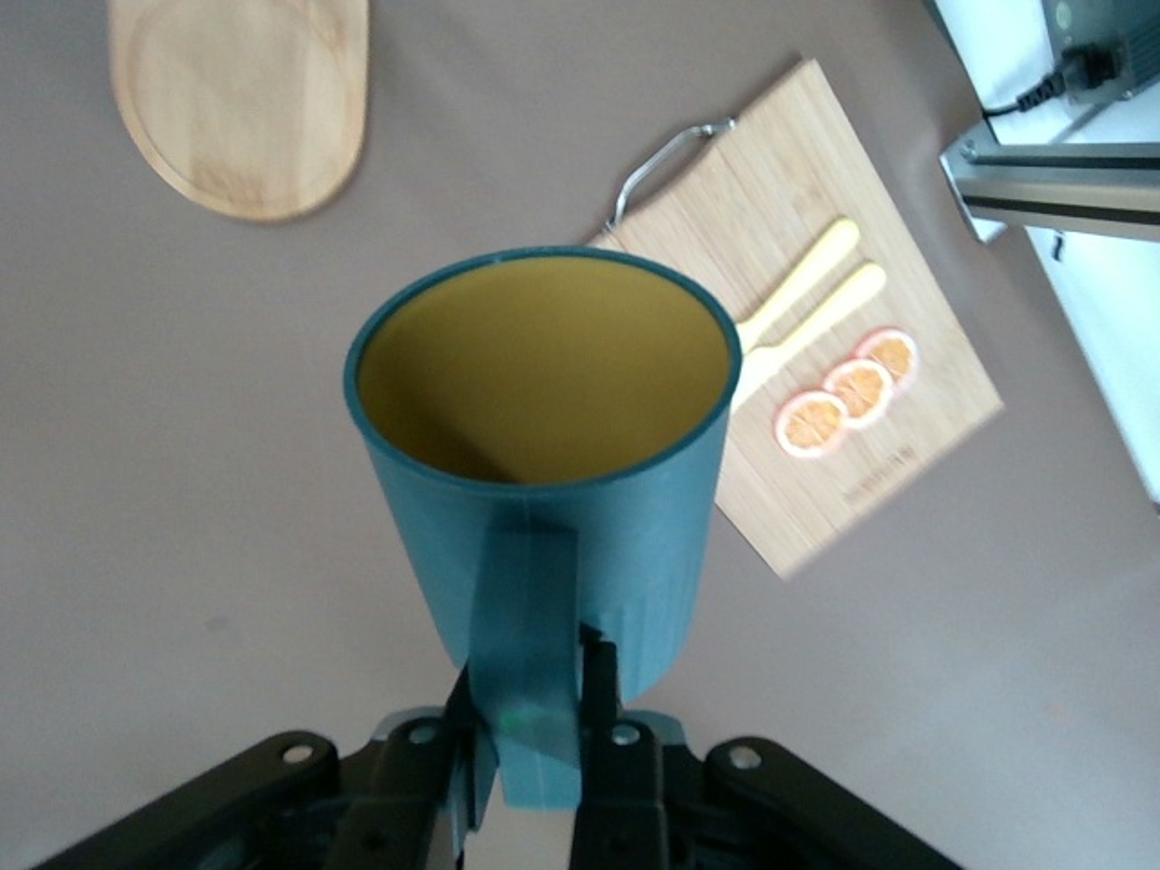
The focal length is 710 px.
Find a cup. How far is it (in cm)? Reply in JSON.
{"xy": [537, 390], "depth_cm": 19.1}
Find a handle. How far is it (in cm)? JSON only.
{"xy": [836, 243], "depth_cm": 50.0}
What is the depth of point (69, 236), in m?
0.43
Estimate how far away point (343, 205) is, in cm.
45.3
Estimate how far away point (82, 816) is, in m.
0.59
